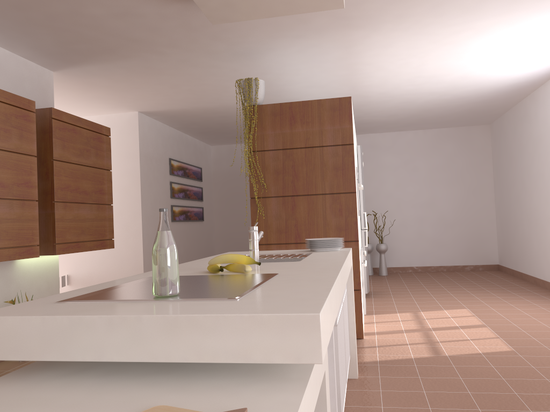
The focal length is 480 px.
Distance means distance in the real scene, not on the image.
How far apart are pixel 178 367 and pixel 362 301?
3.45m

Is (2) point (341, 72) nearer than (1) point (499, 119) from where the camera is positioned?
Yes

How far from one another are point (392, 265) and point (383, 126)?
2.46 meters

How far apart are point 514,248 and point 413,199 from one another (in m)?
1.83

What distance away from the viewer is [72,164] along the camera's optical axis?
13.5 feet

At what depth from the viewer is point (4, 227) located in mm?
3286

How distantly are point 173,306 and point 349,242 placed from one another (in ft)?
9.64

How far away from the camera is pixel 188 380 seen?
1.05m

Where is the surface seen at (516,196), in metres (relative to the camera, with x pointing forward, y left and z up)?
(6.96, -3.53, 0.14)

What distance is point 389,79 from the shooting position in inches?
205

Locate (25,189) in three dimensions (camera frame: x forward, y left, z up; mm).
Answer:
(3514, 1841, 125)

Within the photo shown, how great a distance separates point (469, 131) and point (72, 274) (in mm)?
6715

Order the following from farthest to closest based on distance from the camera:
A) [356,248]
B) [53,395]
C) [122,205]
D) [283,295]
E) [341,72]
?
1. [122,205]
2. [341,72]
3. [356,248]
4. [283,295]
5. [53,395]

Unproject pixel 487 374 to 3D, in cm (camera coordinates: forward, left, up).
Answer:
(290, -130, -103)

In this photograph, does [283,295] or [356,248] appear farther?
[356,248]

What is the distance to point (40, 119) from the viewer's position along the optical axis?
3.88m

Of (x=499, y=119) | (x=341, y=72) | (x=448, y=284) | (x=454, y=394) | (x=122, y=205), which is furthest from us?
(x=499, y=119)

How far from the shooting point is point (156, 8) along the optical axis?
3.29 meters

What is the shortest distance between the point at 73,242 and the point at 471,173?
663 cm

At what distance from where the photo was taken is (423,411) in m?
2.39

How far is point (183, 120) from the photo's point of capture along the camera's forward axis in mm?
6797

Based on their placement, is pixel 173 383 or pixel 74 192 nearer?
pixel 173 383

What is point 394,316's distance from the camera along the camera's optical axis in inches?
185
